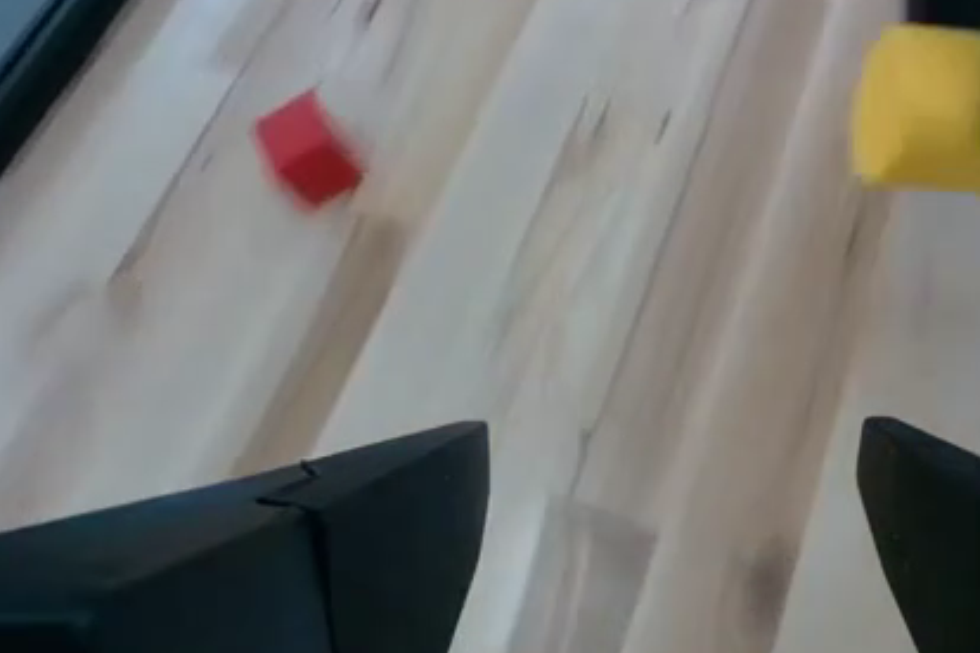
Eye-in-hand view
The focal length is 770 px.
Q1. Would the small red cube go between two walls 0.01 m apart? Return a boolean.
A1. False

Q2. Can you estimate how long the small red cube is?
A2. It comes to about 0.041 m.

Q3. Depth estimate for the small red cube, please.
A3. The camera is 0.306 m from the small red cube.

